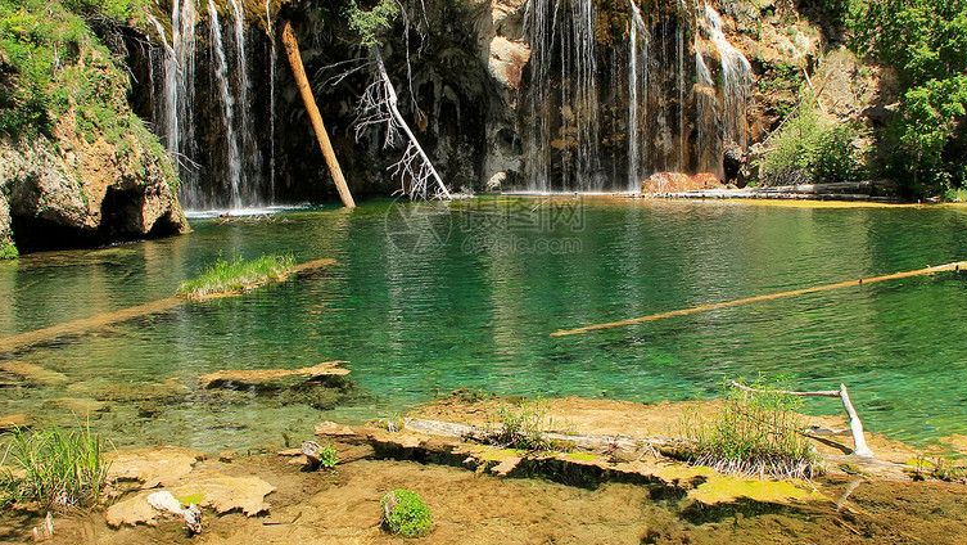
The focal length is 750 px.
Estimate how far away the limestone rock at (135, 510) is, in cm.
512.7
